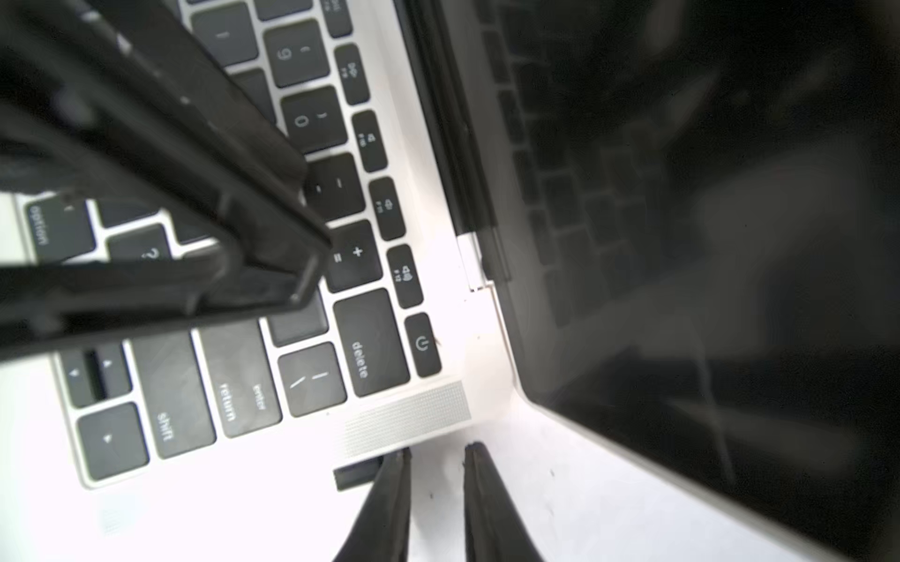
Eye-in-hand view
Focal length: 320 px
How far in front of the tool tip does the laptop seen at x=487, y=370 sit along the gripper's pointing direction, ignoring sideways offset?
1.2 cm
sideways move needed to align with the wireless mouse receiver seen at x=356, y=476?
2.6 cm left
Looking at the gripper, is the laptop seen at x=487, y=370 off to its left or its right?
right
